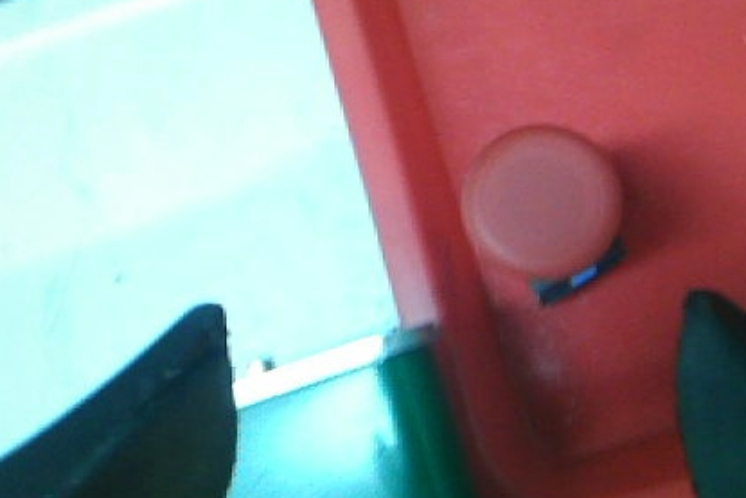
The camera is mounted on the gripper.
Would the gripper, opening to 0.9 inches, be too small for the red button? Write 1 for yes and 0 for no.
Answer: 1
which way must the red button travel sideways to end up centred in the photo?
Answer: Left
